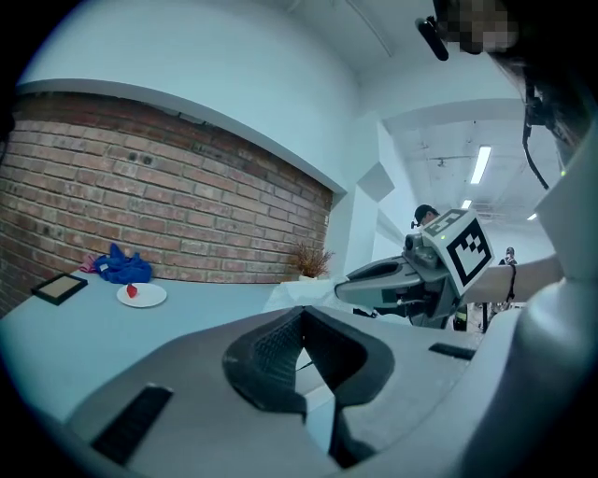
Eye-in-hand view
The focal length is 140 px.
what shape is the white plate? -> The white plate is round.
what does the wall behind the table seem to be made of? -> Its lower part looks like reddish-brown brick, with a smooth white surface above.
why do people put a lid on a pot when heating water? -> A lid traps heat and steam, so the water boils sooner and uses less energy.
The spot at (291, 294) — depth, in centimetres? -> 15.6 cm
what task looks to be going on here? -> It looks like a robot tabletop manipulation setup, but the exact task isn't clear since the gripper in front isn't visibly holding anything.
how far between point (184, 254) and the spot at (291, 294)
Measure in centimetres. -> 55.7 cm
